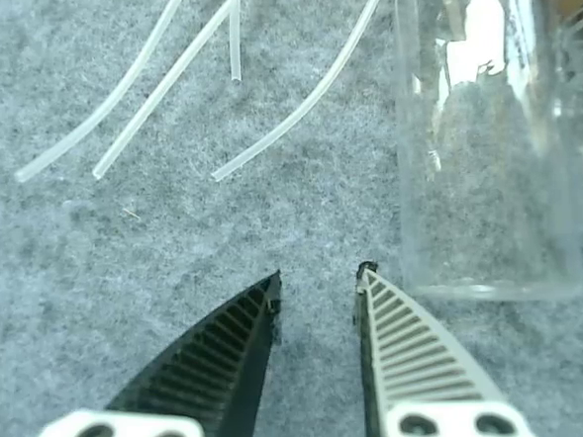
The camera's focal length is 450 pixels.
From the lens, the grey carpet at column 133, row 231 is about 14.2 centimeters away.
From the lens, point column 251, row 9 is about 14.7 centimeters away.
Comparing point column 84, row 27 with point column 162, row 410, the object at greater depth is point column 84, row 27.
Of point column 417, row 13 and point column 225, row 332, the one with the larger depth is point column 417, row 13.
From the look of it, point column 369, row 96 is 14.0 centimeters from the camera.
The distance from the camera to point column 98, row 334 is 13.9 centimeters.
